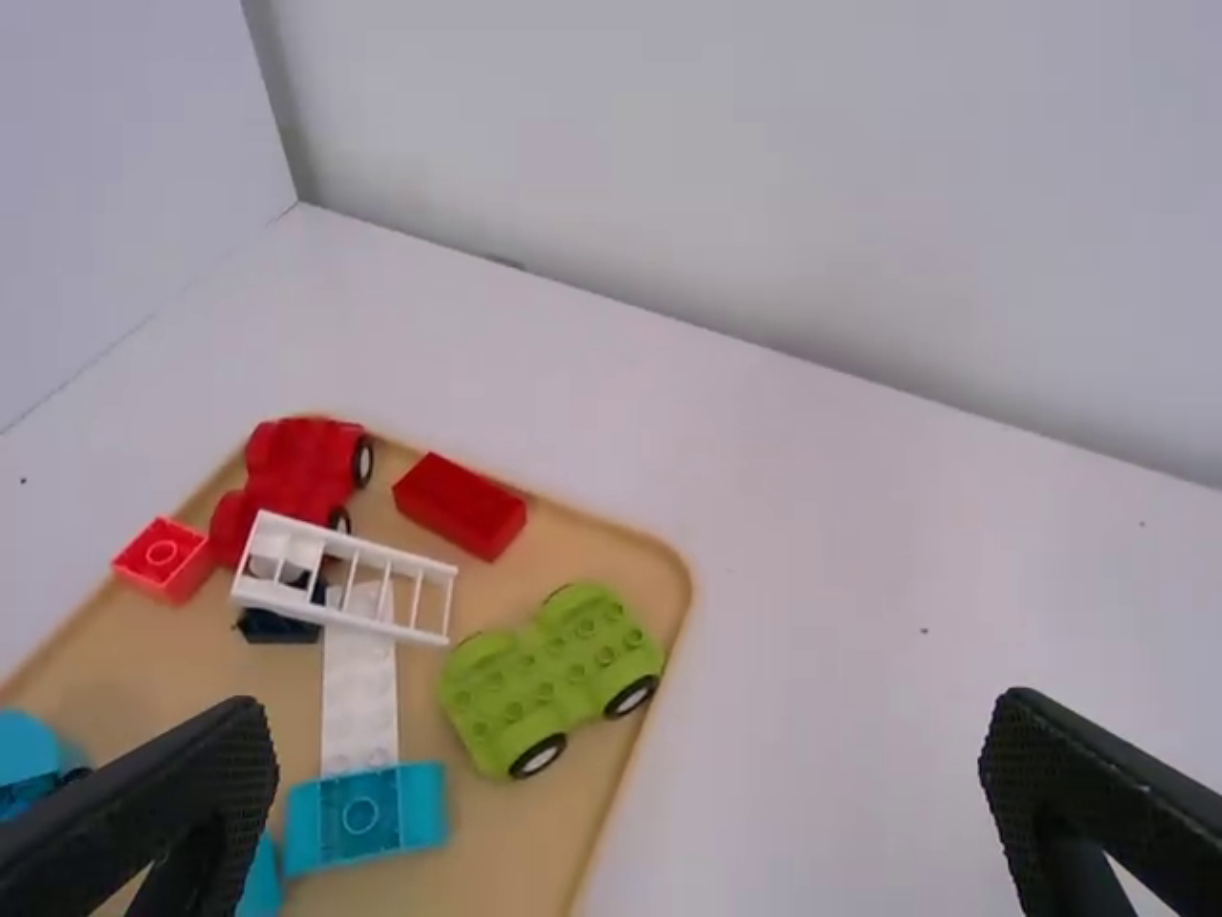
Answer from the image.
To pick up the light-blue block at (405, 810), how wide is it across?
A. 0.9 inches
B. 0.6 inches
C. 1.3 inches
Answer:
C. 1.3 inches
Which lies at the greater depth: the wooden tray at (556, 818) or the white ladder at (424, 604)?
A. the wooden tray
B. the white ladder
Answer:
B. the white ladder
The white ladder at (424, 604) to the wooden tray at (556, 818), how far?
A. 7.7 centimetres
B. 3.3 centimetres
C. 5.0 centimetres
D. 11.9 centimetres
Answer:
D. 11.9 centimetres
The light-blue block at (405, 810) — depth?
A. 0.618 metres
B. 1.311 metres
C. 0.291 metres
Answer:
C. 0.291 metres
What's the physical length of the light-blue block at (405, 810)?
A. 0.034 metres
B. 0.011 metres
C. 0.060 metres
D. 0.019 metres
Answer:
C. 0.060 metres
